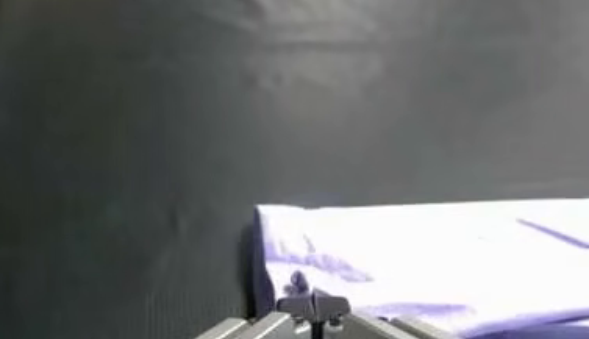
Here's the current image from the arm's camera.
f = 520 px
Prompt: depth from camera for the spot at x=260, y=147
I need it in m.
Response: 0.374 metres

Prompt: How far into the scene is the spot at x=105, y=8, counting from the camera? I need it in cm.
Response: 51.1 centimetres

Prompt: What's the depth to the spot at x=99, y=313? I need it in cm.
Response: 26.9 centimetres

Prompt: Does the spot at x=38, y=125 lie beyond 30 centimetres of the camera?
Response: Yes

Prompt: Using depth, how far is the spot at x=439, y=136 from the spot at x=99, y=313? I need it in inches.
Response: 10.7 inches

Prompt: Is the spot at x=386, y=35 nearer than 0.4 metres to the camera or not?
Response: No

